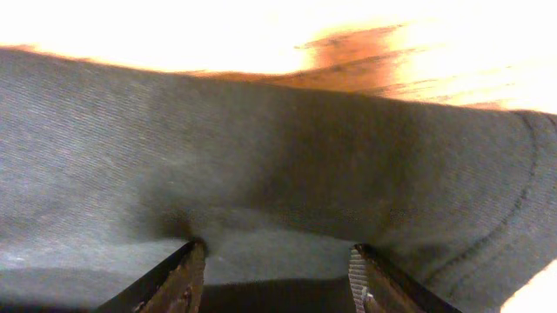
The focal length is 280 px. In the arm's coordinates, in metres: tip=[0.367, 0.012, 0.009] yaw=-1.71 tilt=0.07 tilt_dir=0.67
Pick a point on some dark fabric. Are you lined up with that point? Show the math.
Dark fabric: at (153, 159)
Spot straight below the gripper: (276, 250)
Error right in the image ≈ -0.034 m
Error up in the image ≈ 0.038 m
Image right, in the arm's axes = (cos(yaw), sin(yaw)) = (cos(-1.71), sin(-1.71)) = (-0.139, -0.990)
Image up, in the arm's axes = (-sin(yaw), cos(yaw)) = (0.990, -0.139)
Move = error right × image right + error up × image up = -0.034 × (-0.139, -0.990) + 0.038 × (0.990, -0.139) = (0.042, 0.028) m
Target = tip + move = (0.367, 0.012) + (0.042, 0.028) = (0.409, 0.040) m
Distance to move = √(0.042² + 0.028²) = 0.050 m
Lined up (within 0.02 m)? 0.050 ≥ 0.02, so no
